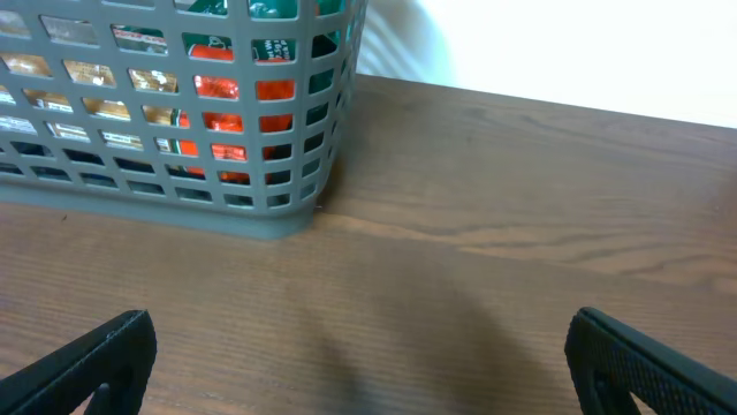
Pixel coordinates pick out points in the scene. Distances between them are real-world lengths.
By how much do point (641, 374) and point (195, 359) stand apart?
24.1 cm

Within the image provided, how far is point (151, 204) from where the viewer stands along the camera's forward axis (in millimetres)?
305

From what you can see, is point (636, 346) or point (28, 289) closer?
point (636, 346)

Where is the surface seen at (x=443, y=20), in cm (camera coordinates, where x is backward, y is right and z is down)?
(-53.7, 11.4, -26.8)

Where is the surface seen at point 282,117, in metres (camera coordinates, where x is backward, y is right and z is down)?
(-0.241, -0.053, -0.057)

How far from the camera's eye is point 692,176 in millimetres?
456

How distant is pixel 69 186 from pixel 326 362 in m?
0.244

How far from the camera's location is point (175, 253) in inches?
11.75

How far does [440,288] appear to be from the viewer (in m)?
0.296

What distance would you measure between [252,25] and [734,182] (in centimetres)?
57.9

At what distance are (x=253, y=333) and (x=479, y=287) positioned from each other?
175mm

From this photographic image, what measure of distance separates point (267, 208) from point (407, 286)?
124mm

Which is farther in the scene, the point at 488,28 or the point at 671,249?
the point at 488,28

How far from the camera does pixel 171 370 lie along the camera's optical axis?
23.0 centimetres

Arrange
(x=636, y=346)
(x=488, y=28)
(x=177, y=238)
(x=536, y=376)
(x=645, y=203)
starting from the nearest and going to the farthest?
1. (x=636, y=346)
2. (x=536, y=376)
3. (x=177, y=238)
4. (x=645, y=203)
5. (x=488, y=28)

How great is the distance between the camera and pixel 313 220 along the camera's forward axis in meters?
0.340

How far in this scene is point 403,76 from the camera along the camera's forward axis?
600 millimetres

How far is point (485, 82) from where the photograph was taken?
23.07 inches

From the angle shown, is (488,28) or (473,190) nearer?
(473,190)

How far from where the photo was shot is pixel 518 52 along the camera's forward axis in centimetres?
55.0

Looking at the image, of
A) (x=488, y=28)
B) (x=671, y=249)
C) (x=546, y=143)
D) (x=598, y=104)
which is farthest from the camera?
(x=598, y=104)

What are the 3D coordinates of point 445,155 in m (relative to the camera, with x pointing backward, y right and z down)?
(-0.442, 0.095, -0.060)

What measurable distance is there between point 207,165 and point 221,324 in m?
0.110
